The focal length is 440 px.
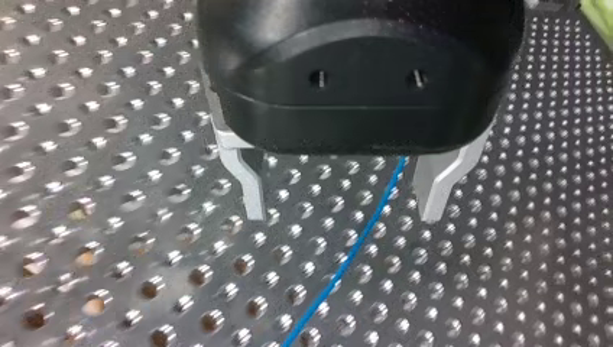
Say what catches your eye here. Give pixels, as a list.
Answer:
- cable [359,242]

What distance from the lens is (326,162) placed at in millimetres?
249

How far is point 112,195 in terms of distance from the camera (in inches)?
7.53

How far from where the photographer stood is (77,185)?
0.615ft

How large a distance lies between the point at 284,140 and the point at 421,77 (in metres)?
0.030

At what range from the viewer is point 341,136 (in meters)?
0.090

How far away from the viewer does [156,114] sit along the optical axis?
0.717 feet

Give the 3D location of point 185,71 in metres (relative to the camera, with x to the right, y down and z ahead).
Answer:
(-0.068, -0.063, 0.238)

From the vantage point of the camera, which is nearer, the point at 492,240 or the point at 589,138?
the point at 492,240

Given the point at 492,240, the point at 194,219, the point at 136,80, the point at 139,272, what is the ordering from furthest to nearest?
the point at 492,240
the point at 136,80
the point at 194,219
the point at 139,272

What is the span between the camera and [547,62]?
0.411 meters

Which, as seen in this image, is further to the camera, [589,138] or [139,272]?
[589,138]

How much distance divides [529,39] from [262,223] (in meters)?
0.346

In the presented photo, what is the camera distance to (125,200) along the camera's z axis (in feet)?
0.632

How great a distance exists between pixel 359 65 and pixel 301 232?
0.152m

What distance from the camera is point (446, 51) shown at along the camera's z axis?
0.242ft

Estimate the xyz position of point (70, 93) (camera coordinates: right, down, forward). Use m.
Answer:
(-0.112, -0.044, 0.205)

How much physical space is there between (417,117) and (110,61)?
190mm
